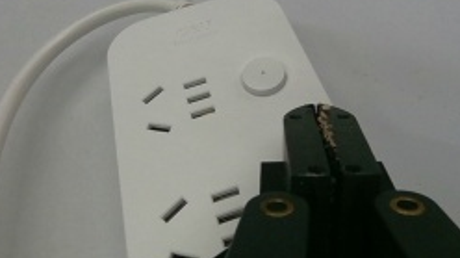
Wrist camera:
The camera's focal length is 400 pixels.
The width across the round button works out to 0.6 in.
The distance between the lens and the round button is 5.1 in.
